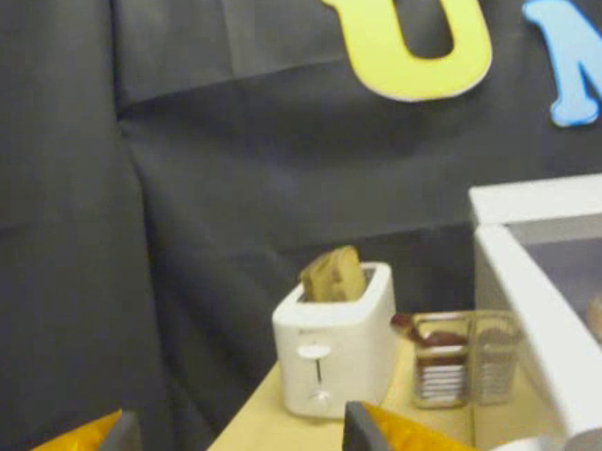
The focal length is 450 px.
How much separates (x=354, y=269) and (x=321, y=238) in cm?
26.2

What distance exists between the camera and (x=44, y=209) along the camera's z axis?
70.8 centimetres

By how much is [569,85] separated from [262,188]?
0.733 metres

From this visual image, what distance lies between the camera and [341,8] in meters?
0.859

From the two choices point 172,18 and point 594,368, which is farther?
point 172,18

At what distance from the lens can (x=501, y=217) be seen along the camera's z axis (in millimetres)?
501

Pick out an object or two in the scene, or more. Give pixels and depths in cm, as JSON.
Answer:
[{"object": "door", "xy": [558, 364], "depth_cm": 18.4}]

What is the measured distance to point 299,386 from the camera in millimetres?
562

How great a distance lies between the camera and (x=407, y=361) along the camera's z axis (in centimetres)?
68.7

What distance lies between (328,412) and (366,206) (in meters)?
0.479

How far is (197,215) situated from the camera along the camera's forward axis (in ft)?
3.085

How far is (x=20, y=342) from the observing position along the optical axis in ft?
2.061

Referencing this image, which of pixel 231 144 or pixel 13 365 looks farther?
pixel 231 144

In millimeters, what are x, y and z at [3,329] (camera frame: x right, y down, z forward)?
(-493, 207, 603)

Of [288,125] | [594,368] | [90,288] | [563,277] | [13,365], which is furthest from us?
[288,125]

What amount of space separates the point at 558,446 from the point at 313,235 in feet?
2.562

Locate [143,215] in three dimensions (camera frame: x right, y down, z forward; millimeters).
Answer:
(-348, -26, 934)

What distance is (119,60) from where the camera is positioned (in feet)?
2.972
